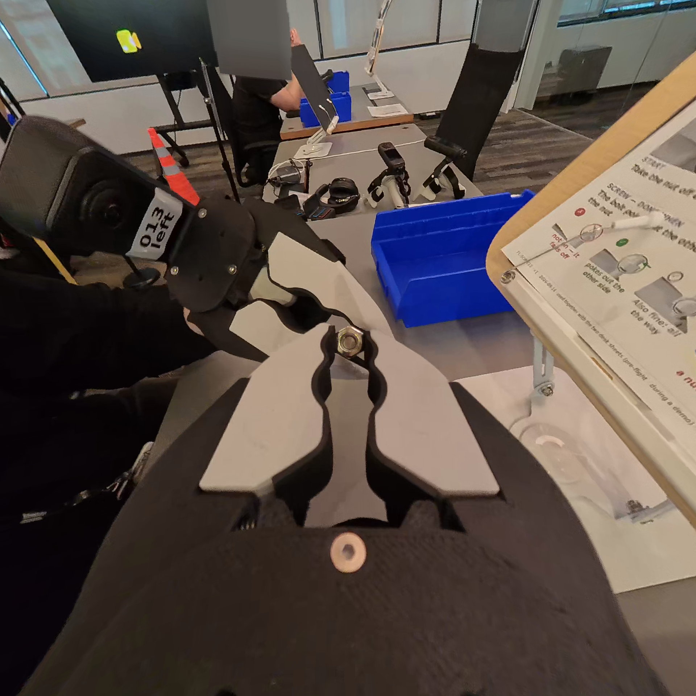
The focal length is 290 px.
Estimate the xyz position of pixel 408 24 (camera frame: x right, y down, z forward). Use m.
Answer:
(0.768, -4.112, 3.715)

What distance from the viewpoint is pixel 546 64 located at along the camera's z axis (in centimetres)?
393.6

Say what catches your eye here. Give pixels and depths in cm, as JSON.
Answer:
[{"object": "white sheet", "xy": [500, 392], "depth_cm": 37.3}, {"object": "blue bin", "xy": [444, 260], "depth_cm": 58.4}]

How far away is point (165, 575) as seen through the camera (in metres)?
0.047

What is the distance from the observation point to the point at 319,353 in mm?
108

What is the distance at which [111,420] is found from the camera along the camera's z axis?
38.8 cm

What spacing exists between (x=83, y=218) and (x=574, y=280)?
0.299m

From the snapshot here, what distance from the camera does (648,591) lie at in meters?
0.240

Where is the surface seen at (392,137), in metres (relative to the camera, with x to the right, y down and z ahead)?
(0.225, -1.069, 1.481)

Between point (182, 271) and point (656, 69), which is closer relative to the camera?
point (182, 271)

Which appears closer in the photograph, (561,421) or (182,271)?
(182,271)

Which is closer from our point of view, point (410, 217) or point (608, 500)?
point (608, 500)

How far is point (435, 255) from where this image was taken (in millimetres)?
594

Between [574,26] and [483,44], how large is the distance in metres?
4.079

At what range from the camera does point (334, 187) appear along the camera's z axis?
947mm

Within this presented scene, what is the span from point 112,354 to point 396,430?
42.0cm

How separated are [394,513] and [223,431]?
0.266 m

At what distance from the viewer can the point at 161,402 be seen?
1.616ft
